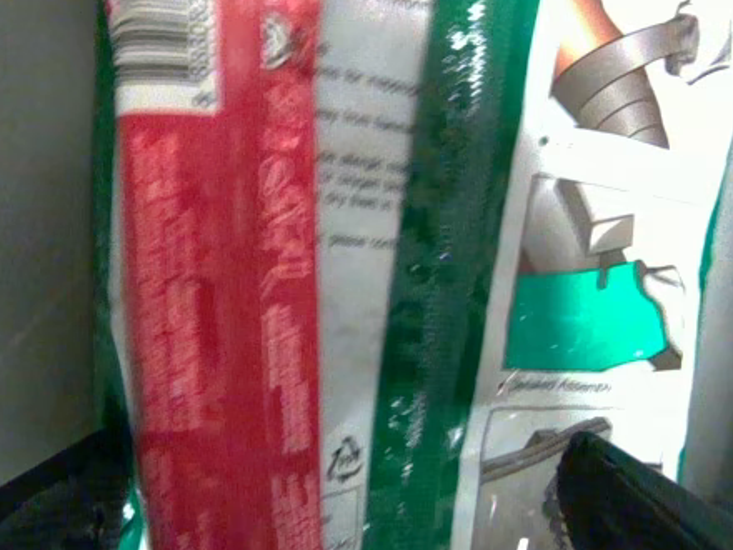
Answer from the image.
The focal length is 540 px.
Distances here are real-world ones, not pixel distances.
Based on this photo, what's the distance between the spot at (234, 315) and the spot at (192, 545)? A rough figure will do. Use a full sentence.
In the real scene, the spot at (234, 315) and the spot at (192, 545) are separated by 3cm, point to point.

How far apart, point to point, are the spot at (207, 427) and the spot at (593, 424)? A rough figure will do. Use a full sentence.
The spot at (593, 424) lies at a distance from the spot at (207, 427) of about 9cm.

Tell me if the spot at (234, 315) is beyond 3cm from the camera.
Yes

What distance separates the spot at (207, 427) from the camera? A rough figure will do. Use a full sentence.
Measured from the camera, the spot at (207, 427) is 7cm away.

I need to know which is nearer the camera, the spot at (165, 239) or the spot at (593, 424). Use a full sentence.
Out of the spot at (165, 239) and the spot at (593, 424), closest to the camera is the spot at (165, 239).

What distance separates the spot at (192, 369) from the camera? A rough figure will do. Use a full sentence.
The spot at (192, 369) appears at a camera distance of 7cm.

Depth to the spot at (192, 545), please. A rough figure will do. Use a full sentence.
The range from the camera to the spot at (192, 545) is 7cm.

